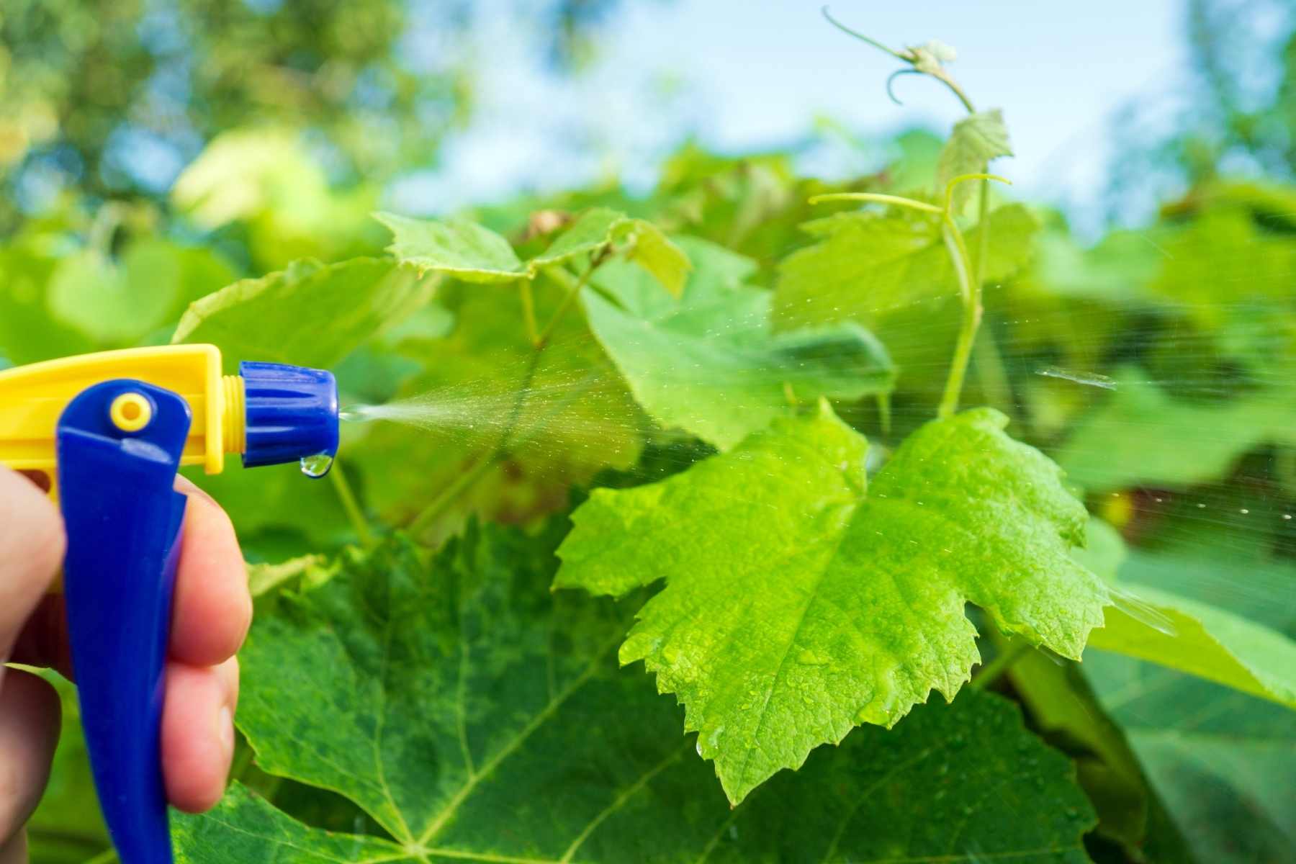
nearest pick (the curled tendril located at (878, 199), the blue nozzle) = blue nozzle
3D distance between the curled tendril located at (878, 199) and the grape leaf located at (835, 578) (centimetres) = 6.2
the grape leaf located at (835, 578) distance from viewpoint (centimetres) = 20.2
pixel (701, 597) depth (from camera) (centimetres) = 20.3
